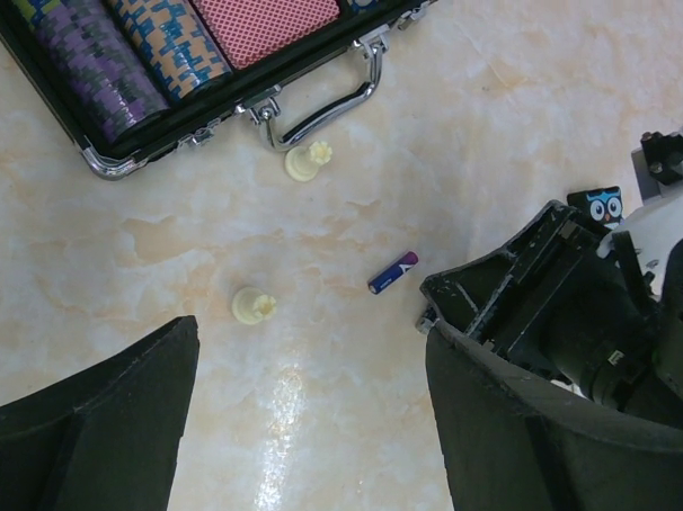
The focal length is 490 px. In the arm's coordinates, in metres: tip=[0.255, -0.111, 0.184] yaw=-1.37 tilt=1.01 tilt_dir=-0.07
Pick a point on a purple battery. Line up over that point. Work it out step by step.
Purple battery: pixel (390, 275)
Spot straight below the gripper: (199, 321)
Offset right in the image ≈ 0.134 m
Offset up in the image ≈ 0.034 m
Image right, in the arm's axes = (cos(yaw), sin(yaw)) = (cos(-1.37), sin(-1.37)) = (0.199, -0.980)
Image up, in the arm's axes = (-sin(yaw), cos(yaw)) = (0.980, 0.199)
Move = offset right × image right + offset up × image up = 0.134 × (0.199, -0.980) + 0.034 × (0.980, 0.199) = (0.060, -0.125) m
Target = tip + move = (0.255, -0.111) + (0.060, -0.125) = (0.315, -0.236) m
Distance to move = √(0.060² + (-0.125)²) = 0.139 m
Lined up before moving (within 0.02 m)? 0.139 ≥ 0.02, so no
